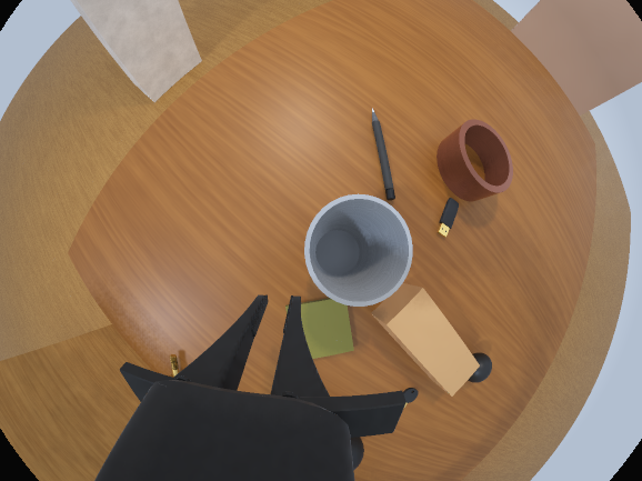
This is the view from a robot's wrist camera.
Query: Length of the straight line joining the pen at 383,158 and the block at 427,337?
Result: 185 millimeters
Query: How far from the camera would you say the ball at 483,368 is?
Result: 204 millimeters
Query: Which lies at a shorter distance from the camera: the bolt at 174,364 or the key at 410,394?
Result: the bolt
